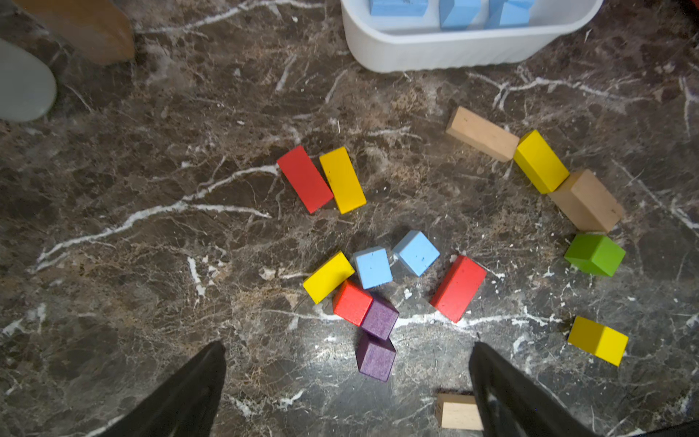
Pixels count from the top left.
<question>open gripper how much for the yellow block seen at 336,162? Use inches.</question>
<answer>about 1.1 inches</answer>
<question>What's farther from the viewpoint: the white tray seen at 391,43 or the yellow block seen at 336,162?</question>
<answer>the yellow block</answer>
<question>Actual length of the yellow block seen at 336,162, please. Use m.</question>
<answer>about 0.059 metres</answer>
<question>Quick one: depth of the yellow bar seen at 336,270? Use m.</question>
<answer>about 0.246 metres</answer>
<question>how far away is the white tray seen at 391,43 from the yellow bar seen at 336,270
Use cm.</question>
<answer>about 19.7 centimetres</answer>
